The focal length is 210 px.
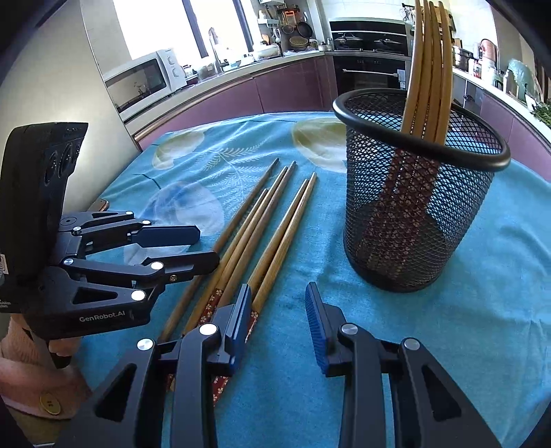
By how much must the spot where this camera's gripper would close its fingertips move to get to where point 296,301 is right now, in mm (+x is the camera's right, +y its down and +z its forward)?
(12, 3, -1)

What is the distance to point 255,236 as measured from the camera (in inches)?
6.49

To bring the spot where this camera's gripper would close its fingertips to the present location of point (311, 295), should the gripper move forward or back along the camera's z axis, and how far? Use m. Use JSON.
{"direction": "back", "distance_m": 0.023}

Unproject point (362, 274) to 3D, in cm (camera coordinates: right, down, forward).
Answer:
(5.5, 2.3, 12.7)

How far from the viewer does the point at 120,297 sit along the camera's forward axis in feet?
0.263

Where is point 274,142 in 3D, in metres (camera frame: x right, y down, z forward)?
(-0.002, -0.127, 0.262)

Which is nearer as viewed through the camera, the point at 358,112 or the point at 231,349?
the point at 231,349

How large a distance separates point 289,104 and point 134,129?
112.0 cm

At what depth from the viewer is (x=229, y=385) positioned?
0.101 m

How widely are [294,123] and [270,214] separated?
17.3 cm

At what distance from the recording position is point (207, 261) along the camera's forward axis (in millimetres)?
145

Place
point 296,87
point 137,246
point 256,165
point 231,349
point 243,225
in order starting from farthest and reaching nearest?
point 296,87 → point 256,165 → point 137,246 → point 243,225 → point 231,349

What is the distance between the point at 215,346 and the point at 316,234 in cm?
11.1

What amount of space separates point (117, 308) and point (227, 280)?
3.18 inches

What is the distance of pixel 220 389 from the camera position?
99mm

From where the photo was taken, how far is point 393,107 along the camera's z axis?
0.097 m

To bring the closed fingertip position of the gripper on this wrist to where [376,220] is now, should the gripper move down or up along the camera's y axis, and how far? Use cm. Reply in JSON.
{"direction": "up", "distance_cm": 4.6}

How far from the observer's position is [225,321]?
0.088 meters

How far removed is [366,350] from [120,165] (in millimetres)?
603

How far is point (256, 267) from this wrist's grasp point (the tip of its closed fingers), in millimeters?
27

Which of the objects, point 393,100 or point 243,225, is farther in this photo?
point 243,225

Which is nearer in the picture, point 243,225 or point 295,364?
point 295,364

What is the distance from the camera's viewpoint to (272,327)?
120 mm

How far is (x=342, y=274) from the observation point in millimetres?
132

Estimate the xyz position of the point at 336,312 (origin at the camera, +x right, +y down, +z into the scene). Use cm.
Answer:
(2.8, 3.5, 9.2)

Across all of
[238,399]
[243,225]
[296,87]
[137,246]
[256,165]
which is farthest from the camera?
[296,87]

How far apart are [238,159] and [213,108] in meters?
0.684
